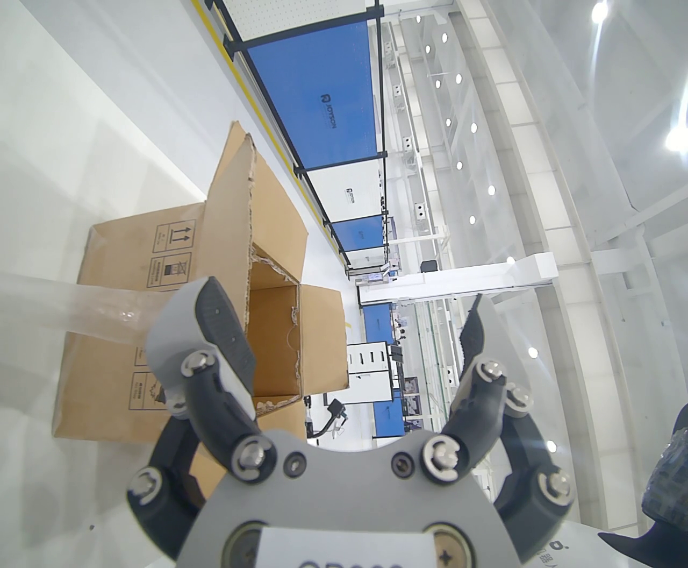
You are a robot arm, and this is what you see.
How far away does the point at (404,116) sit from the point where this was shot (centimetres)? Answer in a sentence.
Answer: From the lens, the point at (404,116) is about 622.2 cm away.
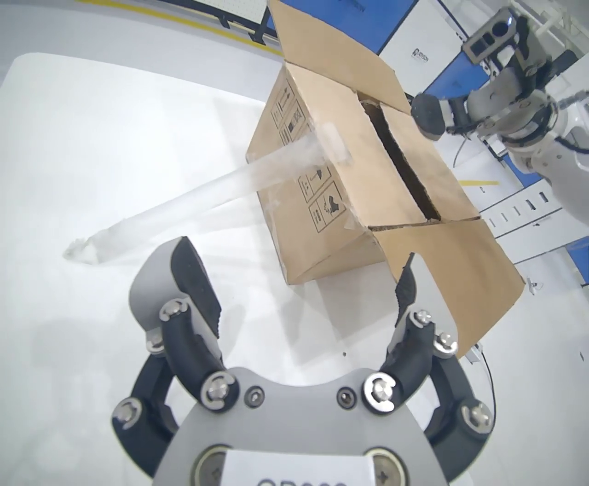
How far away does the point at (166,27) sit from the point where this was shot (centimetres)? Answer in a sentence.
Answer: From the lens, the point at (166,27) is about 140.4 cm away.
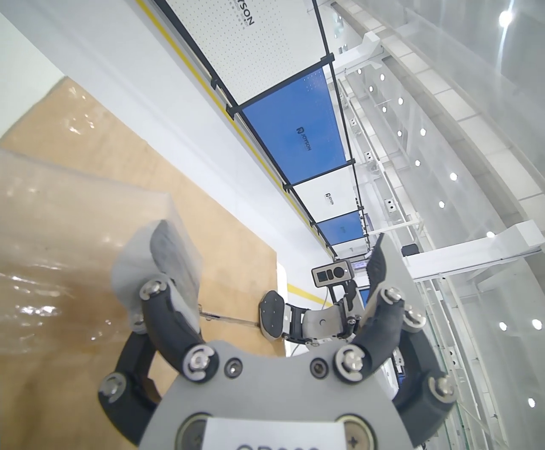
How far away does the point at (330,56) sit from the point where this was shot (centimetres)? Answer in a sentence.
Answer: From the lens, the point at (330,56) is about 177.6 cm away.
